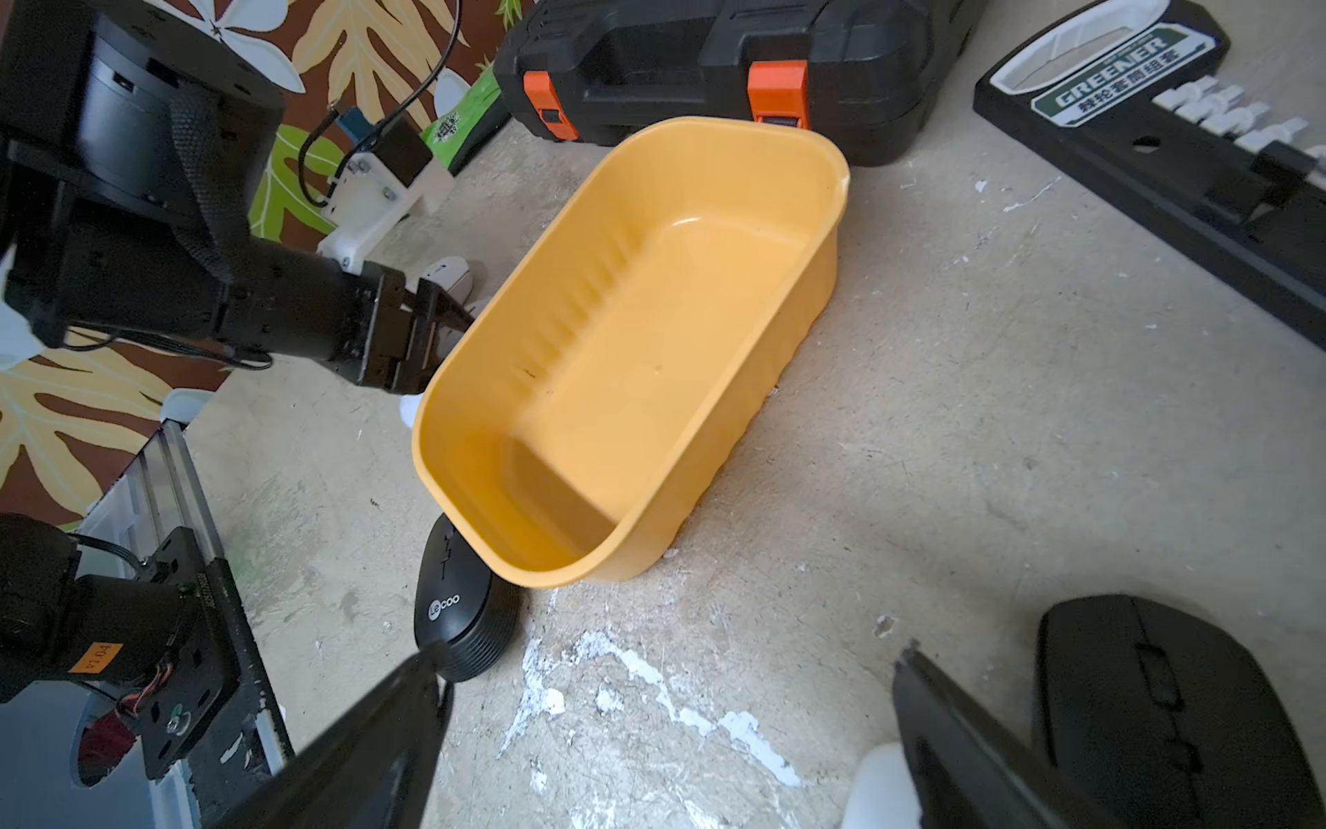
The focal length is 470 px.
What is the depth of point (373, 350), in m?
0.26
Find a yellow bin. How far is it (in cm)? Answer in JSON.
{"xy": [596, 395], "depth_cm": 30.4}
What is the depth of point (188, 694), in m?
0.32
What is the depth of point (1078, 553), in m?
0.17
